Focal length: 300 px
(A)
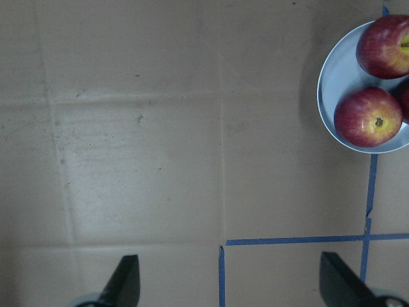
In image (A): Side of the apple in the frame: right.
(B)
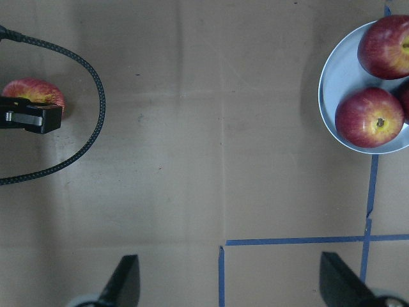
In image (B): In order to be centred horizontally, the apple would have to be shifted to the left.
